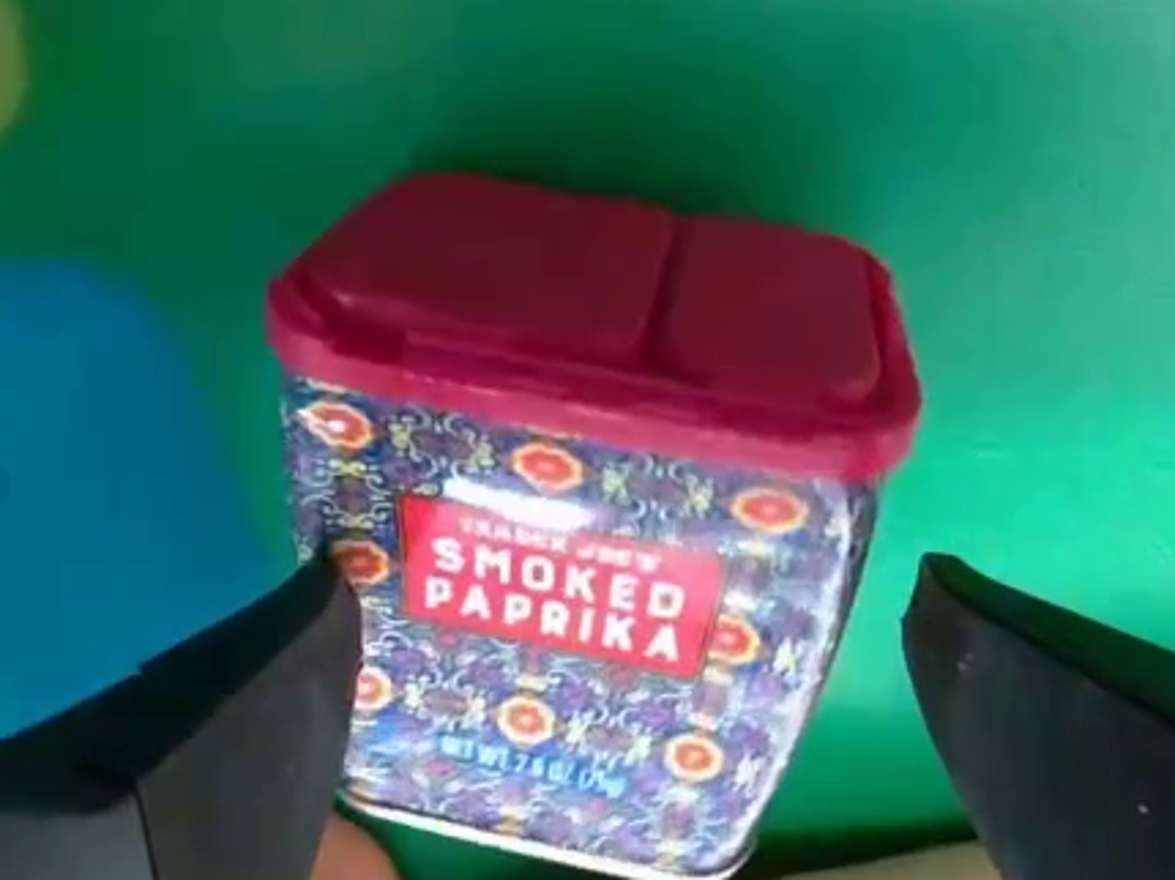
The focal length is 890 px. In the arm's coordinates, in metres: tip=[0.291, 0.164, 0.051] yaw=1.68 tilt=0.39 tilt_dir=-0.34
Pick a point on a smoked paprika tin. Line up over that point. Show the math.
Smoked paprika tin: at (583, 526)
Going straight down, the gripper lands at: (631, 606)
Error right in the picture ≈ -0.005 m
Error up in the picture ≈ 0.018 m
Picture right, in the arm's axes = (cos(yaw), sin(yaw)) = (cos(1.68), sin(1.68)) = (-0.109, 0.994)
Picture up, in the arm's axes = (-sin(yaw), cos(yaw)) = (-0.994, -0.109)
Move = error right × picture right + error up × picture up = -0.005 × (-0.109, 0.994) + 0.018 × (-0.994, -0.109) = (-0.017, -0.007) m
Goal = tip + move = (0.291, 0.164) + (-0.017, -0.007) = (0.274, 0.157) m
Length of the move = √((-0.017)² + (-0.007)²) = 0.018 m
Lined up before the move (within 0.02 m)? 0.018 < 0.02, so yes
